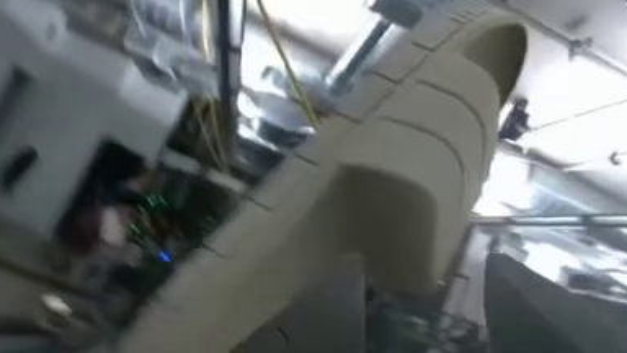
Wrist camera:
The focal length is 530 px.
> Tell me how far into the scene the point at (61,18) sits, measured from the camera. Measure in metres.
5.35 m
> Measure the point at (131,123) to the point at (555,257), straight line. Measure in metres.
4.18 m
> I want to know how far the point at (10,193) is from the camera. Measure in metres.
5.27 m
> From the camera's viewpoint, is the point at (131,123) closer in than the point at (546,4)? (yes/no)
no
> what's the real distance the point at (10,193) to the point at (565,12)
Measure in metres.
4.98 m
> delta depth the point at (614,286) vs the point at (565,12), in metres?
1.62 m
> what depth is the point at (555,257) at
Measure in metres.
4.68 m
